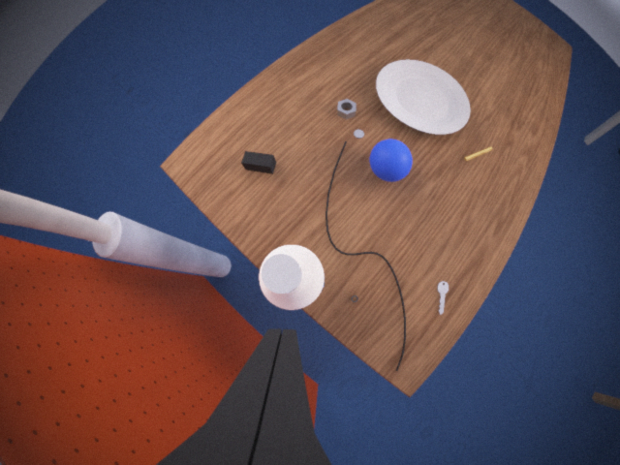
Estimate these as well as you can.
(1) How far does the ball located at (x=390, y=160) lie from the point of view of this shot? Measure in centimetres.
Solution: Roughly 35.7cm
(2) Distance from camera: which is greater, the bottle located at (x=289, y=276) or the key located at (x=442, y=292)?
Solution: The key
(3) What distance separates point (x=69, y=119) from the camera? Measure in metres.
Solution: Roughly 1.327m
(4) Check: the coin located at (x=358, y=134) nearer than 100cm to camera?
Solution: Yep
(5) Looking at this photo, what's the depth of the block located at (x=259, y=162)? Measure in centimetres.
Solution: Roughly 40.6cm
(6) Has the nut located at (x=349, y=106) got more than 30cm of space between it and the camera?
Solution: Yep
